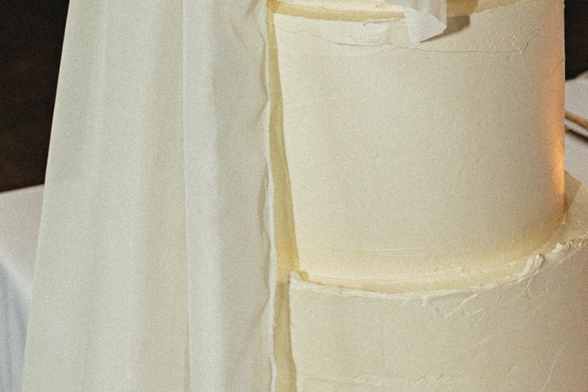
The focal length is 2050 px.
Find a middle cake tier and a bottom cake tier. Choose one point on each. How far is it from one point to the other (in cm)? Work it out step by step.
Middle cake tier: at (418, 136), depth ≈ 146.0 cm
Bottom cake tier: at (441, 377), depth ≈ 145.9 cm
Difference in the image plane ≈ 17.2 cm
Depth difference = 146.0 - 145.9 = 0.1 cm
Total distance = √(difference in the image plane² + depth difference²) = √(17.2² + 0.1²) = 17.2 cm
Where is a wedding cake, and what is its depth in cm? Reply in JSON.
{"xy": [464, 108], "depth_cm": 146.9}
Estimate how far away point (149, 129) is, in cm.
143.7
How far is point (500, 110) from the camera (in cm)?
148.6
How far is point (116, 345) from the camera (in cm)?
145.0
